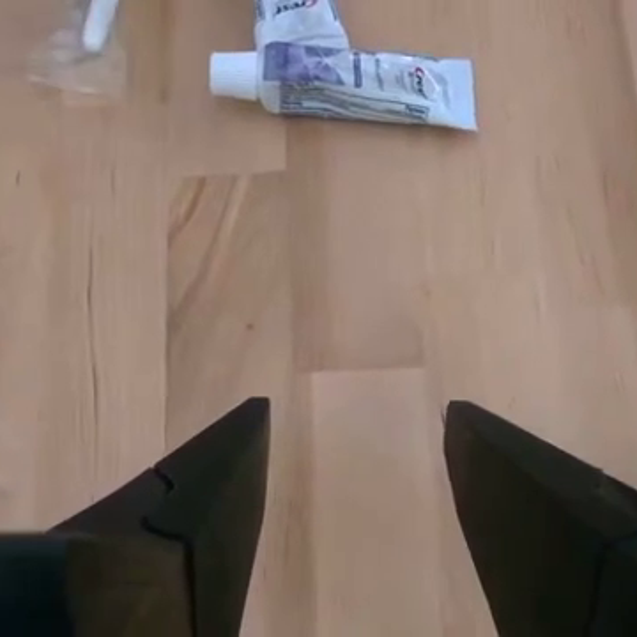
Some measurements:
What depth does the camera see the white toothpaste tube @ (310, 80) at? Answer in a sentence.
Looking through the camera, the white toothpaste tube @ (310, 80) is about 0.208 meters away.
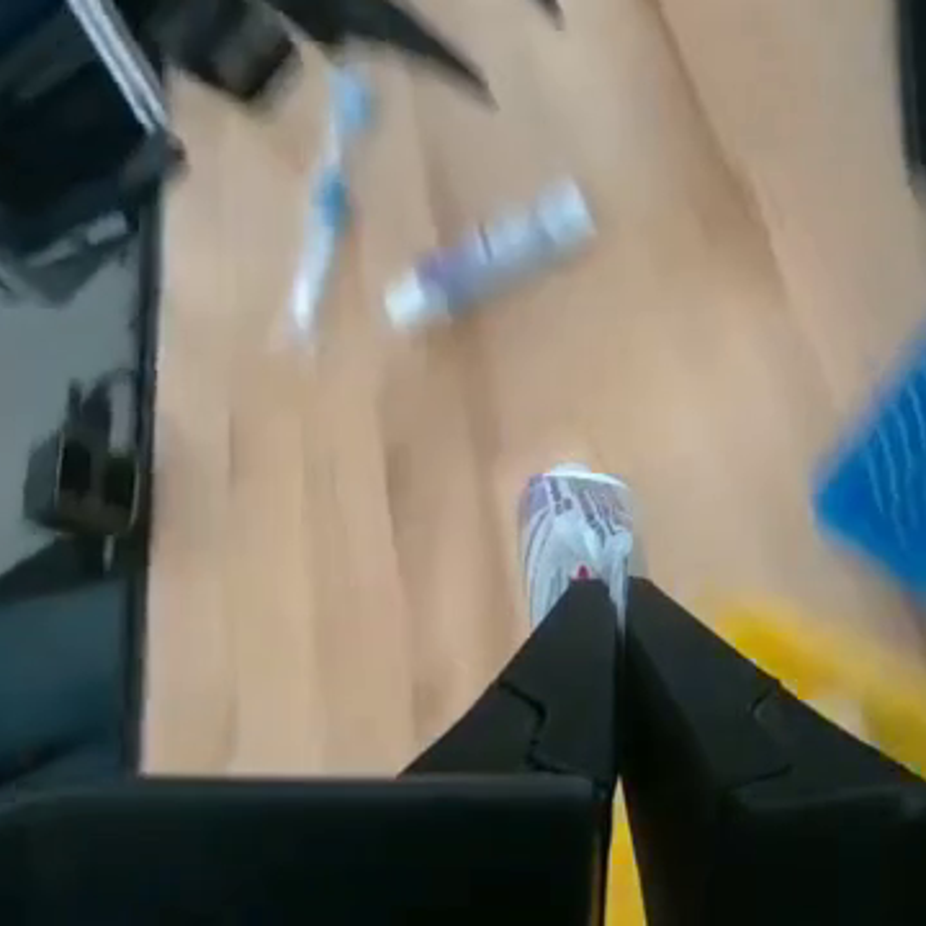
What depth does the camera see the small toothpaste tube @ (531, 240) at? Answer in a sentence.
Looking through the camera, the small toothpaste tube @ (531, 240) is about 0.369 meters away.
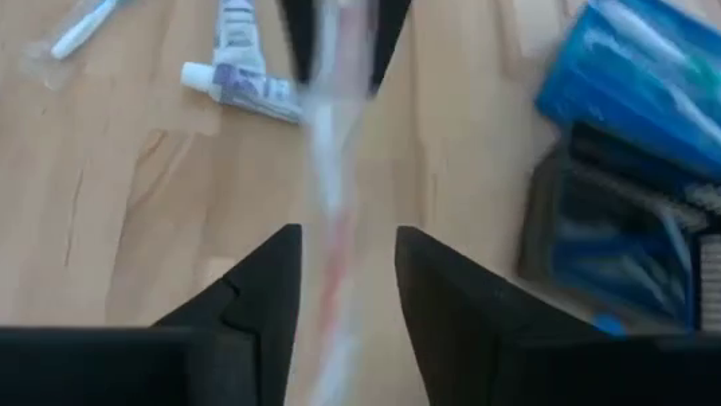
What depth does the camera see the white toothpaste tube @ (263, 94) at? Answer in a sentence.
Looking through the camera, the white toothpaste tube @ (263, 94) is about 0.280 meters away.
